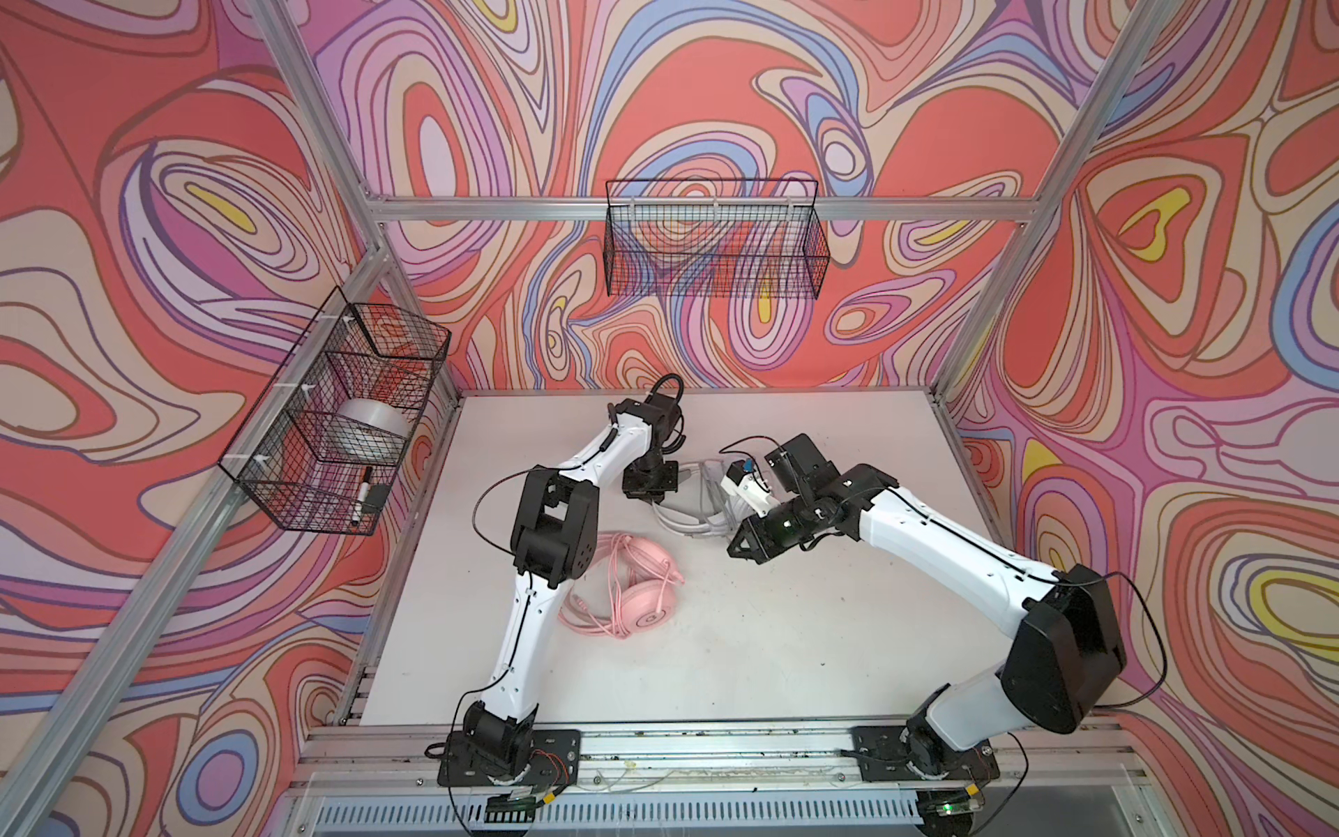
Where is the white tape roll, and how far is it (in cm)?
(361, 430), 71.0 cm
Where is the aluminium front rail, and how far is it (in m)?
(1077, 754), 0.767 m
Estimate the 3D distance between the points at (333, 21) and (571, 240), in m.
0.445
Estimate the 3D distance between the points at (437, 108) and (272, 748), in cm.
97.3
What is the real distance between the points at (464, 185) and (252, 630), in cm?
76.6
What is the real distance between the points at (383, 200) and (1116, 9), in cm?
118.0
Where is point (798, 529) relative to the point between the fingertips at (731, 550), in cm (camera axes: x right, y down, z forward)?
7.8, -5.2, -11.1
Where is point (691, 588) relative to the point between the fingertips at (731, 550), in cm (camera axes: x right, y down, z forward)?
-6.0, 9.3, 11.8
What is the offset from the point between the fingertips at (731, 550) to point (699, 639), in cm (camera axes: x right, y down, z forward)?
-4.9, 16.0, 5.3
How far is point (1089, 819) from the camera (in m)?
0.711
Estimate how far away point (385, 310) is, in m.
0.840
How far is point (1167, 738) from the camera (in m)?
0.702
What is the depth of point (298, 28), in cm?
73.0
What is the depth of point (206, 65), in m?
0.630
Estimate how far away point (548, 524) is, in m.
0.635
